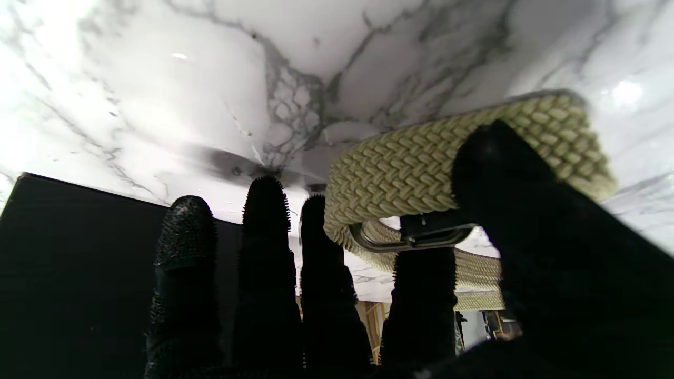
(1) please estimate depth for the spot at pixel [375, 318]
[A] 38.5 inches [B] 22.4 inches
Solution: A
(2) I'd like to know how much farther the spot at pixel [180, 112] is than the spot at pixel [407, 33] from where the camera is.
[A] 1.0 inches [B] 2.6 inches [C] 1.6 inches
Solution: A
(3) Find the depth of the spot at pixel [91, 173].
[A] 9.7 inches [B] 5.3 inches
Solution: B
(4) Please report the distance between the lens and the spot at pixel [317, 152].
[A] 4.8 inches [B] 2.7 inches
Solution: A
